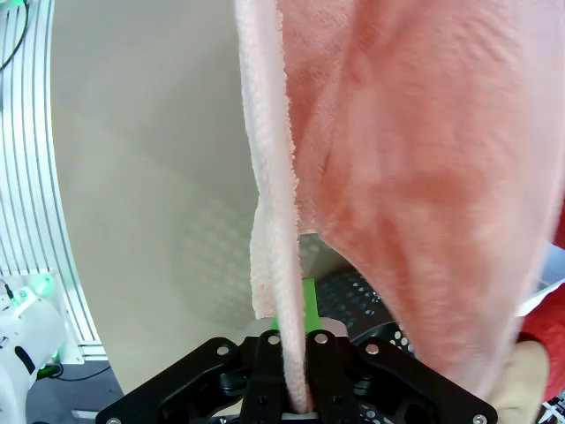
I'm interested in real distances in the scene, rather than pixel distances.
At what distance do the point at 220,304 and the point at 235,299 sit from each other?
2.6 centimetres

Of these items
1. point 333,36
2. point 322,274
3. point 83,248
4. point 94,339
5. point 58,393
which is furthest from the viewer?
point 58,393

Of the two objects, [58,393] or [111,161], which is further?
[58,393]

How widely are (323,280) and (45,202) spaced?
56.6cm

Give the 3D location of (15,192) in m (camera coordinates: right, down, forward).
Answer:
(-0.562, -0.053, 0.497)

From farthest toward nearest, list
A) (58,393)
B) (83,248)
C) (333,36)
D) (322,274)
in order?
(58,393), (322,274), (83,248), (333,36)

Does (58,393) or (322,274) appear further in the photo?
(58,393)

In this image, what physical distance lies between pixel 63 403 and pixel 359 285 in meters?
2.25

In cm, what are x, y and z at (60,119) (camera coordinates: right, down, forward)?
(-33.2, -14.6, 37.7)

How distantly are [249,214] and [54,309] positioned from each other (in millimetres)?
507

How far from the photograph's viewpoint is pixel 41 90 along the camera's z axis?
46.3cm

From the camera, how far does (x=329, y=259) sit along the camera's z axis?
52.0 centimetres

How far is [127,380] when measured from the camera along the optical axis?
501 mm

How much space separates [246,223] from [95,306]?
29.4cm

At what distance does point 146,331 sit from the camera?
0.48m

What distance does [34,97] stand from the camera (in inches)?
18.22

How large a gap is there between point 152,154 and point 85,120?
11.9 cm

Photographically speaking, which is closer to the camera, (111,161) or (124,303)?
(111,161)

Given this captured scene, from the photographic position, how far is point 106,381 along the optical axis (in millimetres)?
1564

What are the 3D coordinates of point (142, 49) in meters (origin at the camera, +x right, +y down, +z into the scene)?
(-0.201, -0.239, 0.380)

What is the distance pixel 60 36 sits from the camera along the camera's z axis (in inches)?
13.46

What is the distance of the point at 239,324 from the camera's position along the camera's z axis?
0.52 m

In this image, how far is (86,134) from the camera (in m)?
0.39
